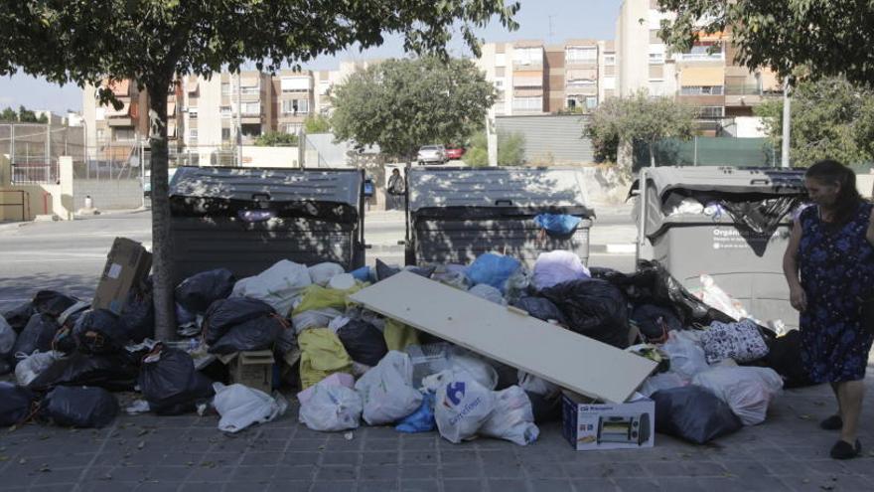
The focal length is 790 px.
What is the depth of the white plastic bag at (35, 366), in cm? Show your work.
Opposite edges: (16, 382), (54, 350)
True size: about 32.9 cm
Apparent size = sqrt((54 - 16)^2 + (382 - 350)^2) = 50 px
Depth = focal length * true size / apparent size = 790 * 32.9 / 50 = 519.8 cm
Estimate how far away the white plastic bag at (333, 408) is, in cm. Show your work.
Opposite edges: (298, 408), (361, 408)
True size: about 35.2 cm
Apparent size = 361 - 298 = 63 px
Depth = focal length * true size / apparent size = 790 * 35.2 / 63 = 441.4 cm
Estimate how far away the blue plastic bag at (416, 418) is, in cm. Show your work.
Opposite edges: (395, 427), (436, 427)
True size: about 22.8 cm
Apparent size = 436 - 395 = 41 px
Depth = focal length * true size / apparent size = 790 * 22.8 / 41 = 439.3 cm
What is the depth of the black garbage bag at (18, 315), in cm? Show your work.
Opposite edges: (8, 323), (33, 304)
True size: about 24.3 cm
Apparent size = sqrt((33 - 8)^2 + (323 - 304)^2) = 31 px
Depth = focal length * true size / apparent size = 790 * 24.3 / 31 = 619.3 cm
